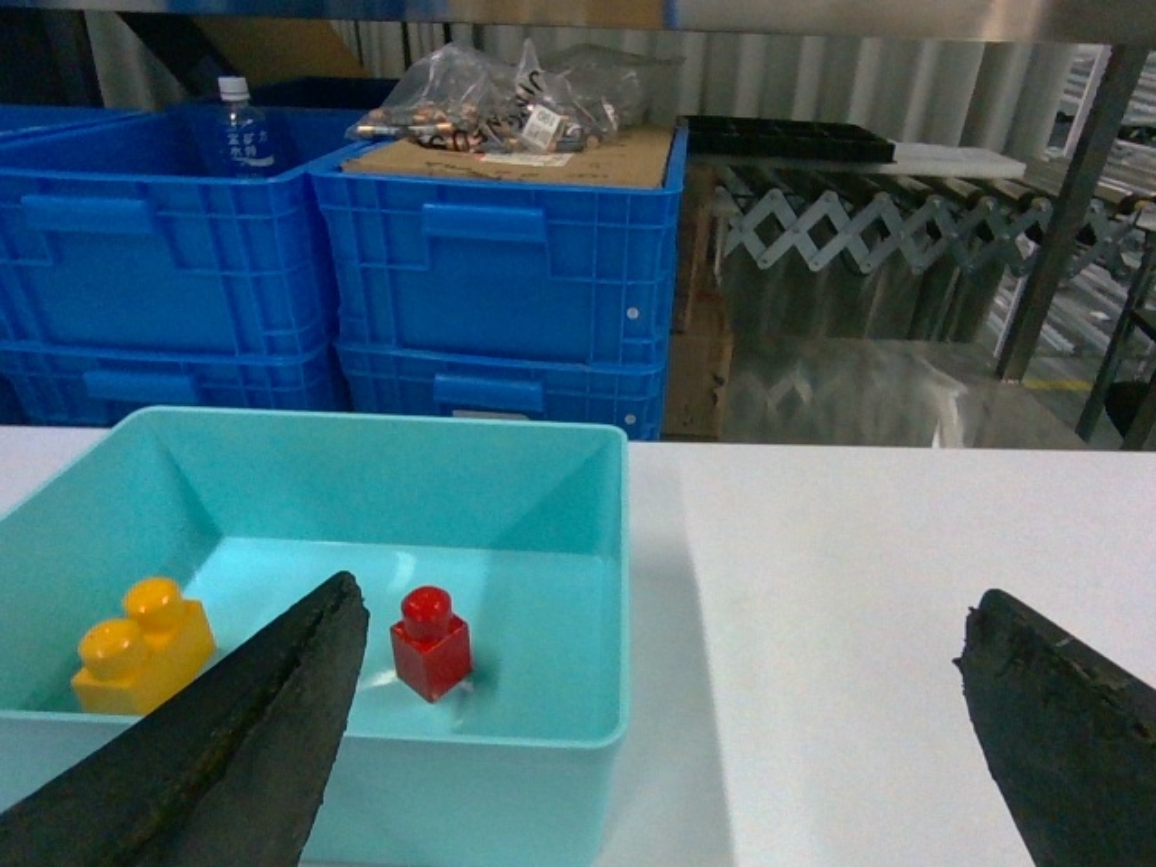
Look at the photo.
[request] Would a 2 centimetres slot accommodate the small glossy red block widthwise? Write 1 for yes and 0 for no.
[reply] 0
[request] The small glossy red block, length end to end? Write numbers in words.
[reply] Six centimetres
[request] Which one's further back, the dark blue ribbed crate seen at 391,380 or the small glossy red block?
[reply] The dark blue ribbed crate
